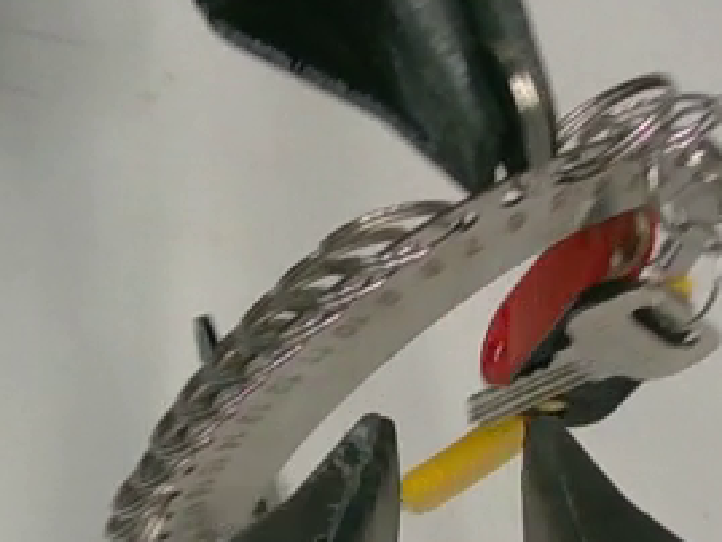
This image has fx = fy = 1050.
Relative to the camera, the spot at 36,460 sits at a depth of 43 centimetres.
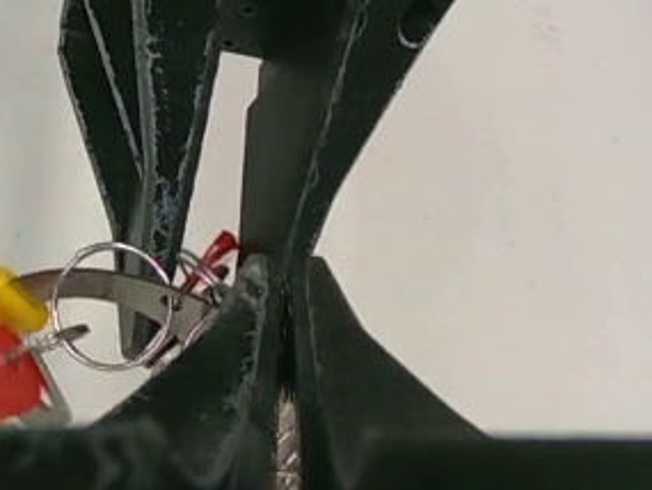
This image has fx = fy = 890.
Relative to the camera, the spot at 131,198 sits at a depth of 19 centimetres.
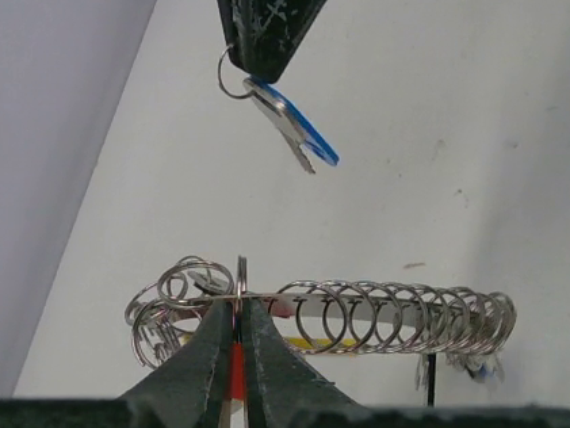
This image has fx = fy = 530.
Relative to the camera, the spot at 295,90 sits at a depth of 50 centimetres.
